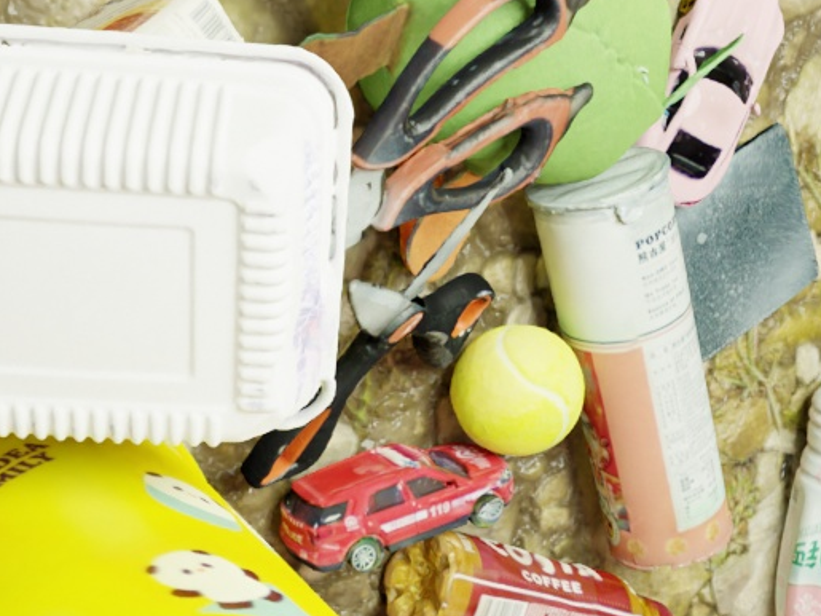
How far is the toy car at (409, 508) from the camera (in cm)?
71.3
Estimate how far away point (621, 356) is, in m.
0.719
